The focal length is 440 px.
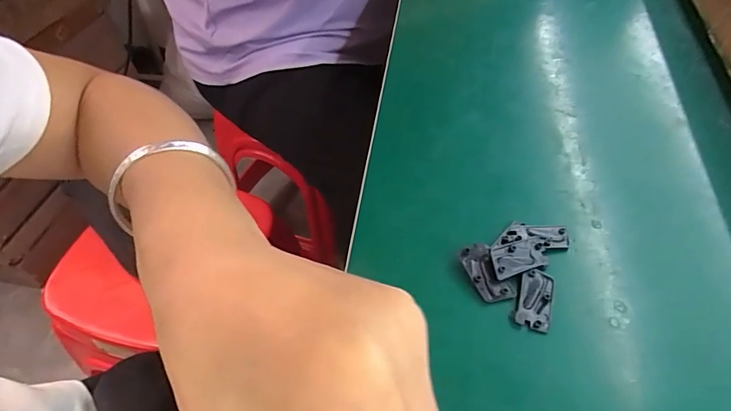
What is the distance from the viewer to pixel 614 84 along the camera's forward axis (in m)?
0.34

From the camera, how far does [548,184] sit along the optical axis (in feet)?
0.91

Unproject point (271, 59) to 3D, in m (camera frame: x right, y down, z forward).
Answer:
(-0.129, -0.200, 0.609)

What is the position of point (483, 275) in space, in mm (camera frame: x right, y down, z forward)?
(62, 37, 235)

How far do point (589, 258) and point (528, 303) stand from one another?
49mm

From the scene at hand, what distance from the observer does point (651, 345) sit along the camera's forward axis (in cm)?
21.1

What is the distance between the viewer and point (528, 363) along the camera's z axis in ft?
0.68

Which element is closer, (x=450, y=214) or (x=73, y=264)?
(x=450, y=214)

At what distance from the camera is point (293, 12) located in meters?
0.59

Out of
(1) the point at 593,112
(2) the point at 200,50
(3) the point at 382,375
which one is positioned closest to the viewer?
(3) the point at 382,375

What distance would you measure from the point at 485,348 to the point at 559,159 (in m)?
0.14

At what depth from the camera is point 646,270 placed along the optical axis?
234mm

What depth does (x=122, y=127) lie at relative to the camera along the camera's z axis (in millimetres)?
262

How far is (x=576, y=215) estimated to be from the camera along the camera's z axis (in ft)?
0.86

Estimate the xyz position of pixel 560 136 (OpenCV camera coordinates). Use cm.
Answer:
(13.5, -4.8, 30.7)

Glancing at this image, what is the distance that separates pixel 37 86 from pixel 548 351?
0.29 metres

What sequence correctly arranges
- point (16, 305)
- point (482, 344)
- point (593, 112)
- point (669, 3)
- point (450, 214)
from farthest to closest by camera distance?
point (16, 305) > point (669, 3) > point (593, 112) > point (450, 214) > point (482, 344)

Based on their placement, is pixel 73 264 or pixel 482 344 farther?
pixel 73 264

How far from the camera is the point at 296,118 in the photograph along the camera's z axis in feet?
2.25

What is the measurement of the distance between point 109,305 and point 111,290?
0.065ft

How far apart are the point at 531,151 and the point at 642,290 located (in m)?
0.11
